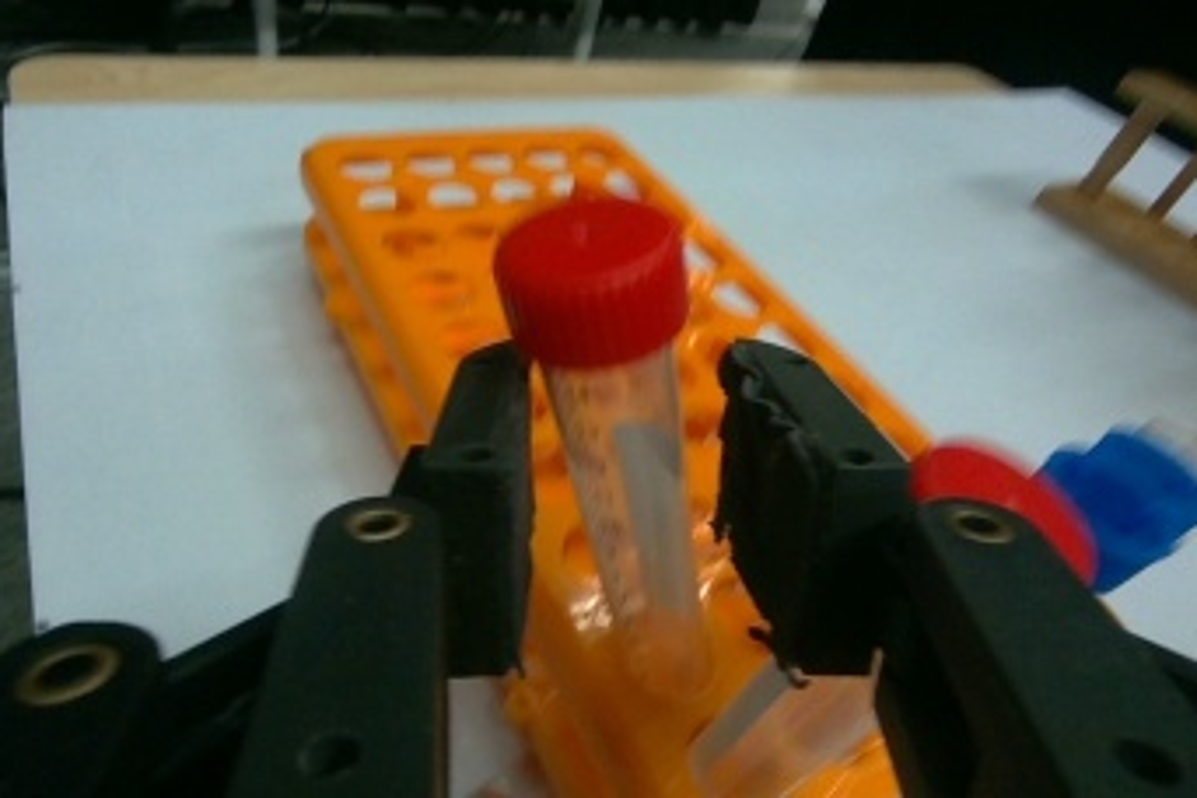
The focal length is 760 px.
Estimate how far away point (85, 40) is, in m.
1.58
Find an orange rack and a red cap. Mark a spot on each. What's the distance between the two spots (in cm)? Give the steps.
Orange rack: at (418, 194), depth ≈ 24.1 cm
Red cap: at (589, 264), depth ≈ 8.5 cm
Offset across the image ≈ 6.7 cm
Depth offset = 24.1 − 8.5 = 15.6 cm
Straight-line distance = √(offset across the image² + depth offset²) = √(6.7² + 15.6²) = 17.0 cm
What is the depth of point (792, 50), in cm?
261.3
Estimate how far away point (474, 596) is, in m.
0.08
